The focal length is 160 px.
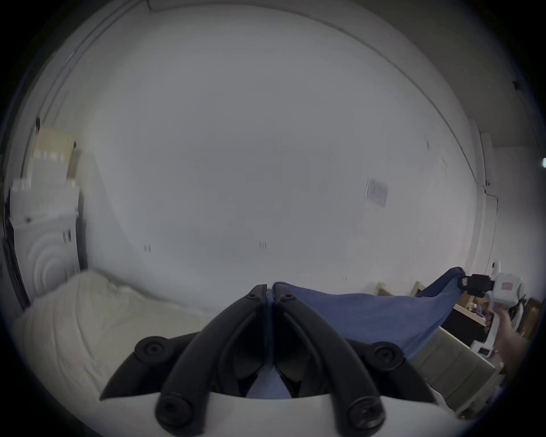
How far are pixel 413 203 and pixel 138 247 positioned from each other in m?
2.015

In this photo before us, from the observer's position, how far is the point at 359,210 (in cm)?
92.4

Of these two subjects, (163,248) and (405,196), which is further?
(405,196)

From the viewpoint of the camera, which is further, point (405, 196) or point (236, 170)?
point (405, 196)

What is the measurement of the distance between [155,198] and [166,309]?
23.17 inches

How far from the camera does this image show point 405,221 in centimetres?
103.7

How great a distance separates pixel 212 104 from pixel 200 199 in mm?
526

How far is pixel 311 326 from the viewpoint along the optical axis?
0.063 metres

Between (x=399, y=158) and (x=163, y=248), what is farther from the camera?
(x=399, y=158)

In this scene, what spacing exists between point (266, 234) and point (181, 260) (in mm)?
490

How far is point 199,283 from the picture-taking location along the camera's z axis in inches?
31.07

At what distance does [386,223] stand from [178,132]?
4.737ft

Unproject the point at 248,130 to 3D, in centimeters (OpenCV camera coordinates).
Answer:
(-12.6, -46.0, 74.7)

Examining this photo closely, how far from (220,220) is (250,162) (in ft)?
1.076

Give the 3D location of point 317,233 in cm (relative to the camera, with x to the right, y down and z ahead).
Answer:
(25.0, 8.1, 88.5)

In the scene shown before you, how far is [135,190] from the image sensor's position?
66.6 cm

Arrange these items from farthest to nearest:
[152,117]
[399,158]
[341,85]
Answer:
[399,158] → [341,85] → [152,117]

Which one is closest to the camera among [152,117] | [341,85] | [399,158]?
[152,117]

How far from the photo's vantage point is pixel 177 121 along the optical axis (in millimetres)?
666

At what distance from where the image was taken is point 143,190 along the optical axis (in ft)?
2.220

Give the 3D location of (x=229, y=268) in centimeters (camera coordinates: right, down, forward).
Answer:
(-23.6, 26.1, 81.2)

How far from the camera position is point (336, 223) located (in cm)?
90.1

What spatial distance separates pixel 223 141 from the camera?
731mm
